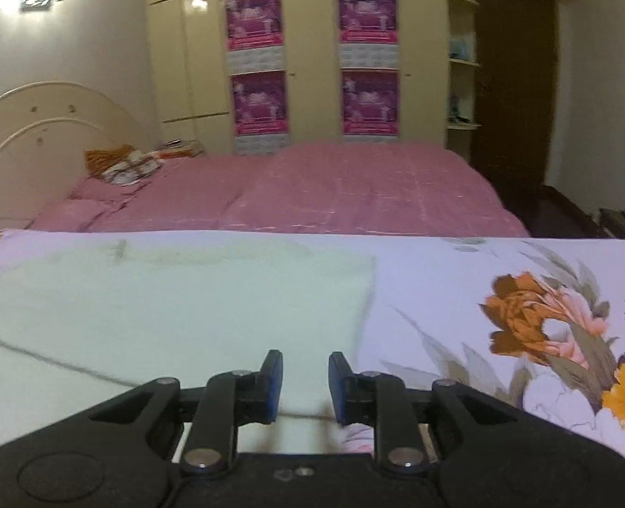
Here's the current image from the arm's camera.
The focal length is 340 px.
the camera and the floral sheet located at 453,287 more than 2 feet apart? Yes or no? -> No.
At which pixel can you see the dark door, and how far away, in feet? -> 514,79, 7.9 feet
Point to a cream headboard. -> 28,144
